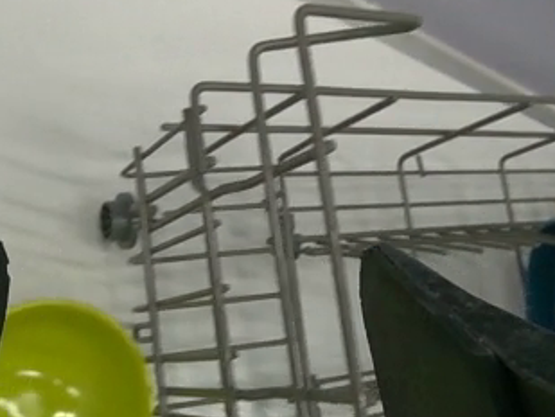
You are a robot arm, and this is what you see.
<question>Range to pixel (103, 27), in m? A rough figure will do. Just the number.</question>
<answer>0.48</answer>
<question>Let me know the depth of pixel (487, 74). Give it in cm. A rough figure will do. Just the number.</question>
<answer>67</answer>
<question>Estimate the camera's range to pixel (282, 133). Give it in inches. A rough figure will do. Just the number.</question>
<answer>21</answer>
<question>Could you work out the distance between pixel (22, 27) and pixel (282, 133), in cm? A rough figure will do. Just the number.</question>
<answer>20</answer>
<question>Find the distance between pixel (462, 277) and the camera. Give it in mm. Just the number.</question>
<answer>580</answer>
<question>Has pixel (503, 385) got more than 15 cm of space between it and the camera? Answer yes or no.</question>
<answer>no</answer>
